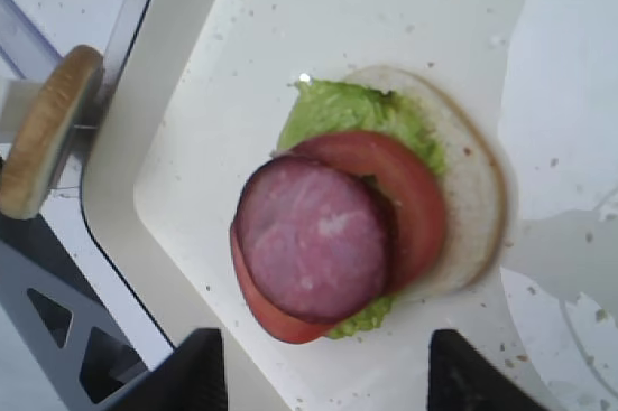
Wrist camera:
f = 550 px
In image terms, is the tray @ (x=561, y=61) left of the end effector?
no
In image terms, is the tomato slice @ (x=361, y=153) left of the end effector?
no
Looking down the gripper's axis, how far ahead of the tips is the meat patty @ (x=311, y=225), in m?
0.064
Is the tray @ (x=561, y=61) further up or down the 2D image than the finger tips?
up
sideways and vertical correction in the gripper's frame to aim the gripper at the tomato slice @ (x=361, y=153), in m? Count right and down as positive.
[0.011, -0.030]
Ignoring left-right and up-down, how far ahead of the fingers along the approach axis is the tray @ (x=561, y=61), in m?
0.073
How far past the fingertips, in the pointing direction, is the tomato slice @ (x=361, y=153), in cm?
7.1
